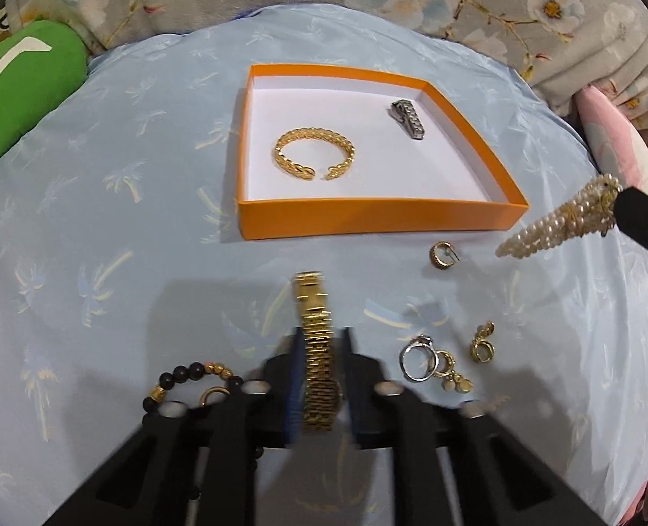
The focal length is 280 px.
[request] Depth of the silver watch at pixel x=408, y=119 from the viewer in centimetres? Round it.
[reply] 24
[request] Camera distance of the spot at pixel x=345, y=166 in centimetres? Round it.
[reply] 19
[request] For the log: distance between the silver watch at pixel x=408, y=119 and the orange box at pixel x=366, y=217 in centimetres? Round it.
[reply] 16
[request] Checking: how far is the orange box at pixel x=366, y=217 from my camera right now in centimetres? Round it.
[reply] 15
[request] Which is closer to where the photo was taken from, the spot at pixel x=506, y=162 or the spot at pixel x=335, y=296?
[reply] spot at pixel x=335, y=296
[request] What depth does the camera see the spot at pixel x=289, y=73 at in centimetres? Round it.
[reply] 24
